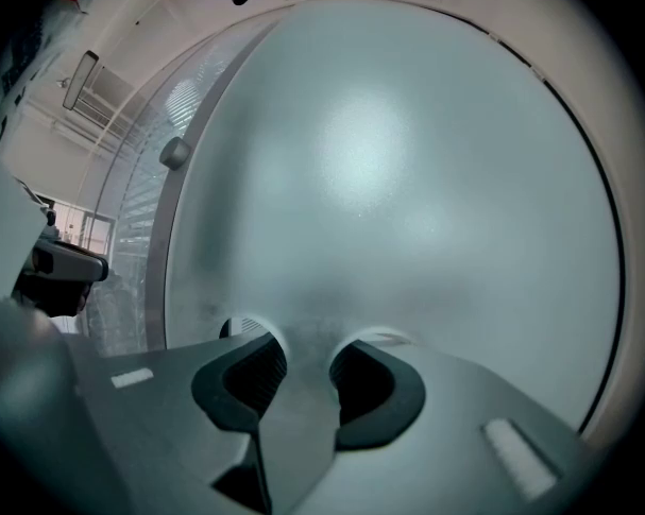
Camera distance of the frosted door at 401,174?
111mm
